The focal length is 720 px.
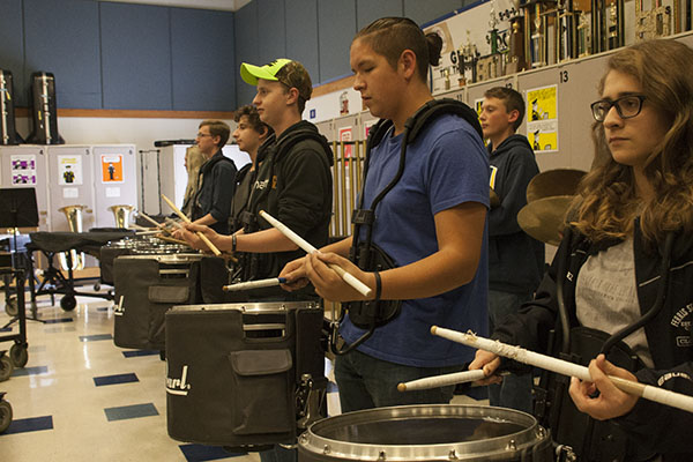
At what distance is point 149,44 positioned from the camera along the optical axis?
12.2 m

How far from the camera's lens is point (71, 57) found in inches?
457

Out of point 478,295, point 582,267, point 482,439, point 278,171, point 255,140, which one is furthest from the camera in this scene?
point 255,140

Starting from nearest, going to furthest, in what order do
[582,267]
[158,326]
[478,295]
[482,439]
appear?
[482,439] → [582,267] → [478,295] → [158,326]

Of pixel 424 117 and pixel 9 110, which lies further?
pixel 9 110

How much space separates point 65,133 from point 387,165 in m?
11.1

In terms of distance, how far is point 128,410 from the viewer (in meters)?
4.38

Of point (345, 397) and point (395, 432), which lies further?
point (345, 397)

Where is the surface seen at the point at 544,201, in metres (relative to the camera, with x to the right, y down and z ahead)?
(0.50, -0.07, 1.81)

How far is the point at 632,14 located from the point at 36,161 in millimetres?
9200

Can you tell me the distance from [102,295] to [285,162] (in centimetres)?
607

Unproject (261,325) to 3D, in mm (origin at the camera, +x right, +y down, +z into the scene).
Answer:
(-230, 255, 1944)

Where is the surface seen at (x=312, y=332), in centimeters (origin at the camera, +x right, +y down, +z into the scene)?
(-9, 27, 194)

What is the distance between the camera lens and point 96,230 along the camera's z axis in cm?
859

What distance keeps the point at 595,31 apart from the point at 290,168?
107 inches

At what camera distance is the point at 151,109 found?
1234 centimetres

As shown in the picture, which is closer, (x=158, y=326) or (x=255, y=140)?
(x=158, y=326)

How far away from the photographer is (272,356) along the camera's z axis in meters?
1.89

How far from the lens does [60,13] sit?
37.8 feet

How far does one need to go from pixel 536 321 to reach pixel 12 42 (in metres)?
11.7

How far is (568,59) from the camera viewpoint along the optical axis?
430cm

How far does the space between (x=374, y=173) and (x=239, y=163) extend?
10.7m

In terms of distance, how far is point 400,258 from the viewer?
1.60m
